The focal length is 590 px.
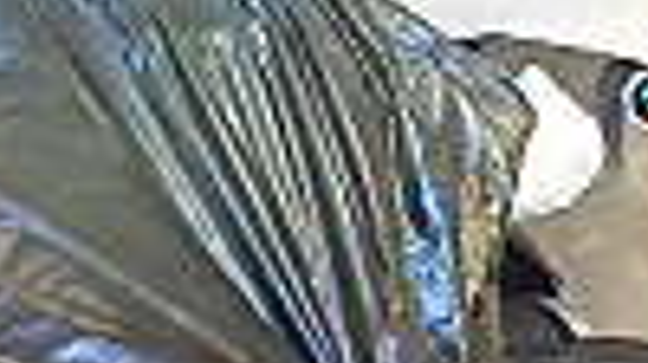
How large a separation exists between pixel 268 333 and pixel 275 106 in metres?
0.06

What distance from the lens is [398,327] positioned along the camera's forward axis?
0.14m

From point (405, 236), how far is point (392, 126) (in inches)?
1.25

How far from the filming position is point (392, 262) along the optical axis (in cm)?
14.8

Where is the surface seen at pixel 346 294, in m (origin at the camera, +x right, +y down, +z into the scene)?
(0.005, 0.027, 0.138)

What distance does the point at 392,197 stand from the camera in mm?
156

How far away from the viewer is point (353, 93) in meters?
0.17

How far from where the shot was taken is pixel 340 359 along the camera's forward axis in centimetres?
13.4

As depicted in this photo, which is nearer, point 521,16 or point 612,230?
point 612,230

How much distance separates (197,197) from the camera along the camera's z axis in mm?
136

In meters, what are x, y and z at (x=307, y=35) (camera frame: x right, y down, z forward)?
(-0.005, -0.041, 0.171)

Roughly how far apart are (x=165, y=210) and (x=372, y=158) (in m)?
0.06

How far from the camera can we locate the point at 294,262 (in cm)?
13.6

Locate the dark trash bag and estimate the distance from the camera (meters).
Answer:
(197, 126), 0.144 meters

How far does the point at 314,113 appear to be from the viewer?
0.16 meters

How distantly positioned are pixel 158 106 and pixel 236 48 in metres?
0.03

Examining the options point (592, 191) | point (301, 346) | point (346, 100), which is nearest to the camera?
point (301, 346)

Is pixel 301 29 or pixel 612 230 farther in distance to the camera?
pixel 612 230
